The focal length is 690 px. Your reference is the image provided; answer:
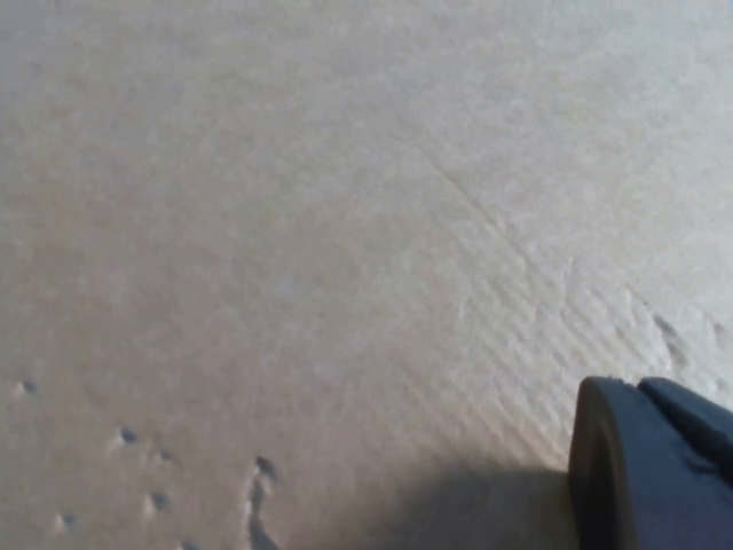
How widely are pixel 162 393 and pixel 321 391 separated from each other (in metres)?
0.028

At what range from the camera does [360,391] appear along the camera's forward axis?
0.419 ft

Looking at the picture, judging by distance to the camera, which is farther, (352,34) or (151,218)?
(352,34)

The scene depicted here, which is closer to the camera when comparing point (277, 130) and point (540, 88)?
point (277, 130)

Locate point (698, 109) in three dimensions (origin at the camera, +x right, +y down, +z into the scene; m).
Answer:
(0.106, -0.055, 0.220)

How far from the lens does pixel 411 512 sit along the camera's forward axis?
11.6 cm

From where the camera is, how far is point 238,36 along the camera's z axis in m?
0.183

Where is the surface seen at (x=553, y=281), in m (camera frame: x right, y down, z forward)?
(0.044, -0.001, 0.159)

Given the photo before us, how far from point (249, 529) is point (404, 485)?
27 millimetres

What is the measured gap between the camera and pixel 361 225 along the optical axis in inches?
6.06

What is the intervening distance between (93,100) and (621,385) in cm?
12.5

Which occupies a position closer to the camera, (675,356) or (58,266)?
(58,266)

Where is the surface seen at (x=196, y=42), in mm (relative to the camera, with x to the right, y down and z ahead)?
(-41, -61, 177)

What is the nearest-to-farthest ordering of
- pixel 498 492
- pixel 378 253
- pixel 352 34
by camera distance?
pixel 498 492 < pixel 378 253 < pixel 352 34

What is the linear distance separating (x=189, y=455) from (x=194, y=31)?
115mm

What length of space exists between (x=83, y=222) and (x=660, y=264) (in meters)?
0.133

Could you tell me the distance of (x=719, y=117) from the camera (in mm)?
221

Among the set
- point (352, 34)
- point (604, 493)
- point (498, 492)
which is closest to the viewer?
point (604, 493)

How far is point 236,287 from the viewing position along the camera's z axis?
5.34 inches

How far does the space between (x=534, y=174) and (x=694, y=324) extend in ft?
0.173

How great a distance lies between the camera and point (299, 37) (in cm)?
19.0

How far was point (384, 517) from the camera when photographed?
0.114m

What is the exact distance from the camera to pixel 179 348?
0.409 ft
